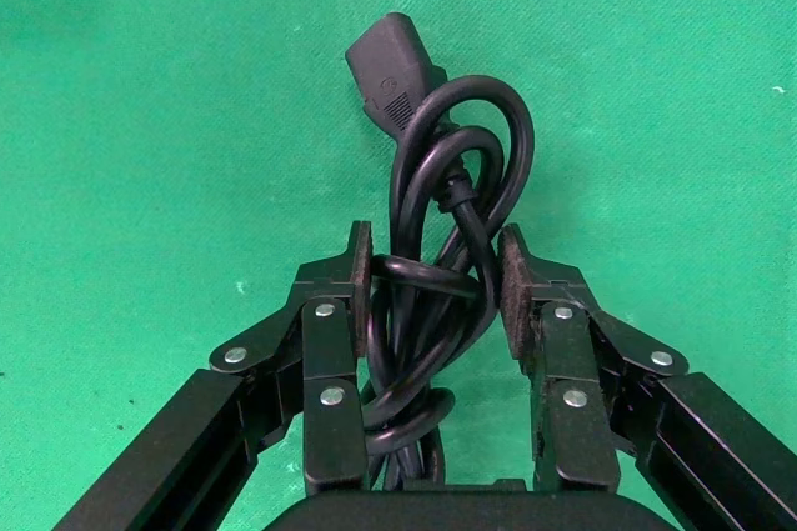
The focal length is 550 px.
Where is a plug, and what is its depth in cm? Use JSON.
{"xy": [397, 75], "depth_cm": 15.0}
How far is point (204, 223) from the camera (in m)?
0.186
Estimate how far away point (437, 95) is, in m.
0.141
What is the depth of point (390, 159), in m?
0.180
